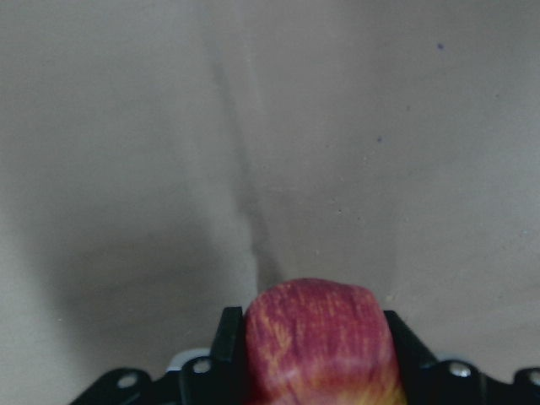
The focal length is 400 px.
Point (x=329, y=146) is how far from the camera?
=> Approximately 18.2 centimeters.
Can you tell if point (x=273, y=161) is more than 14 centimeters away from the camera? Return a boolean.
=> true
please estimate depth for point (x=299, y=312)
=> Maybe 12.9 centimeters.
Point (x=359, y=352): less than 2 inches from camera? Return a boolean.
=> false
